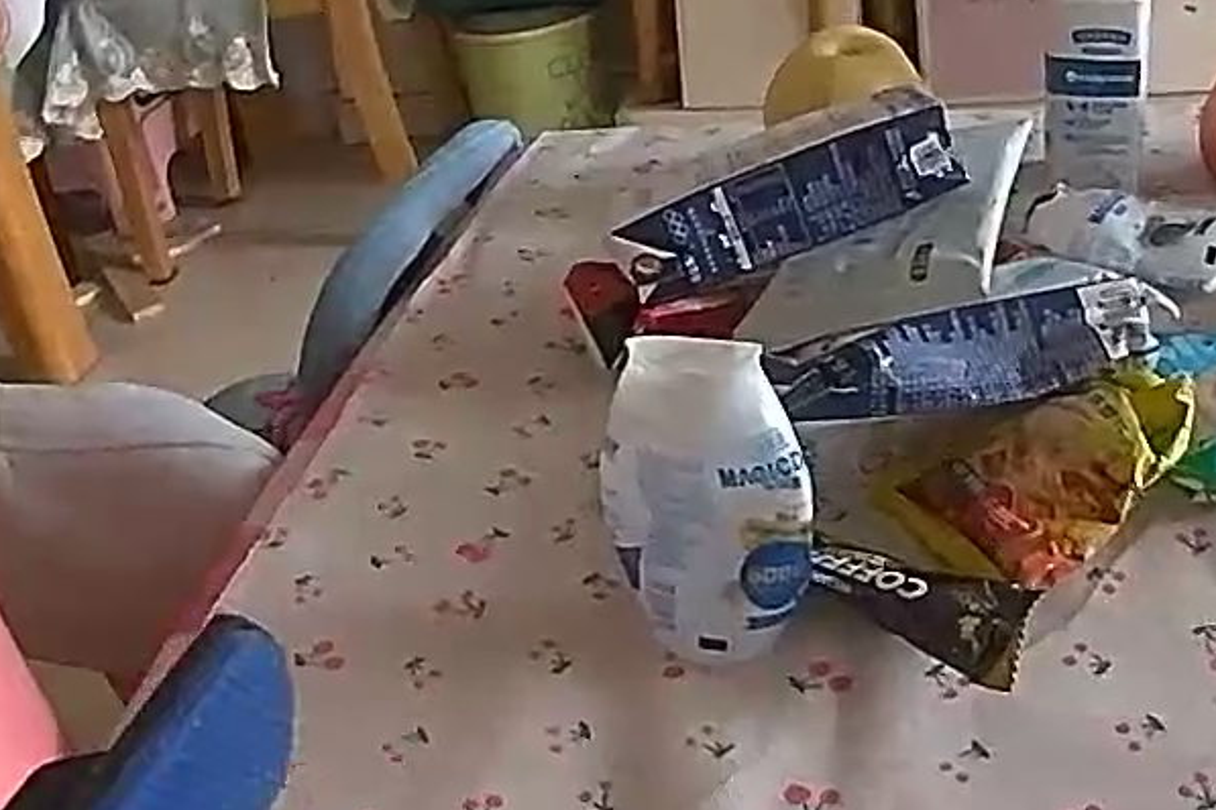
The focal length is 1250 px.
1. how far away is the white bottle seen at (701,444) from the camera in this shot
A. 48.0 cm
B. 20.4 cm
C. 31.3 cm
C
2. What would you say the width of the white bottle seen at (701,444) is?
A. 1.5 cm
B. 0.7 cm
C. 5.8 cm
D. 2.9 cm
C
